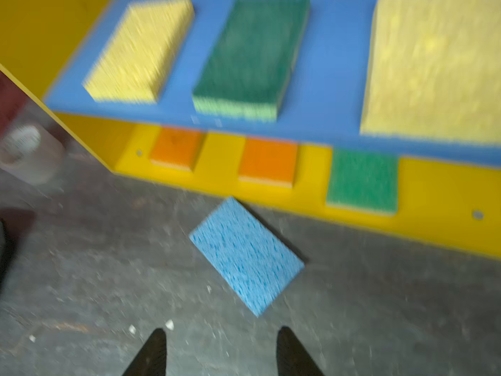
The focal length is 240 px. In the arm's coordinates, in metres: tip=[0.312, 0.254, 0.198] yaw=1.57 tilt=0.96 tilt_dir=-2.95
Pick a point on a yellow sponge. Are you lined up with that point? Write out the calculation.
Yellow sponge: pixel (131, 69)
Going straight down, the gripper lands at: (261, 337)
Gap right in the image ≈ -0.089 m
Gap up in the image ≈ 0.215 m
Image right, in the arm's axes = (cos(yaw), sin(yaw)) = (cos(1.57), sin(1.57)) = (0.001, 1.000)
Image up, in the arm's axes = (-sin(yaw), cos(yaw)) = (-1.000, 0.001)
Move = gap right × image right + gap up × image up = -0.089 × (0.001, 1.000) + 0.215 × (-1.000, 0.001) = (-0.215, -0.089) m
Goal = tip + move = (0.312, 0.254) + (-0.215, -0.089) = (0.097, 0.165) m
Distance to move = √((-0.215)² + (-0.089)²) = 0.233 m
Lined up (within 0.02 m)? 0.233 ≥ 0.02, so no
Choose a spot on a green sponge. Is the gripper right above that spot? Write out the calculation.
Green sponge: pixel (239, 89)
Going straight down, the gripper lands at: (261, 337)
Gap right in the image ≈ 0.013 m, after correcting for the viewing angle (in raw pixels, the point is left of the landing spot)
Gap up in the image ≈ 0.159 m
Image right, in the arm's axes = (cos(yaw), sin(yaw)) = (cos(1.57), sin(1.57)) = (0.001, 1.000)
Image up, in the arm's axes = (-sin(yaw), cos(yaw)) = (-1.000, 0.001)
Move = gap right × image right + gap up × image up = 0.013 × (0.001, 1.000) + 0.159 × (-1.000, 0.001) = (-0.159, 0.013) m
Goal = tip + move = (0.312, 0.254) + (-0.159, 0.013) = (0.153, 0.267) m
Distance to move = √((-0.159)² + 0.013²) = 0.160 m
Lined up (within 0.02 m)? 0.160 ≥ 0.02, so no
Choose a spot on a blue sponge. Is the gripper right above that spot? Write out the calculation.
Blue sponge: pixel (258, 266)
Going straight down, the gripper lands at: (261, 337)
Gap right in the image ≈ 0.004 m
Gap up in the image ≈ 0.068 m
Image right, in the arm's axes = (cos(yaw), sin(yaw)) = (cos(1.57), sin(1.57)) = (0.001, 1.000)
Image up, in the arm's axes = (-sin(yaw), cos(yaw)) = (-1.000, 0.001)
Move = gap right × image right + gap up × image up = 0.004 × (0.001, 1.000) + 0.068 × (-1.000, 0.001) = (-0.068, 0.004) m
Goal = tip + move = (0.312, 0.254) + (-0.068, 0.004) = (0.244, 0.258) m
Distance to move = √((-0.068)² + 0.004²) = 0.068 m
Lined up (within 0.02 m)? 0.068 ≥ 0.02, so no
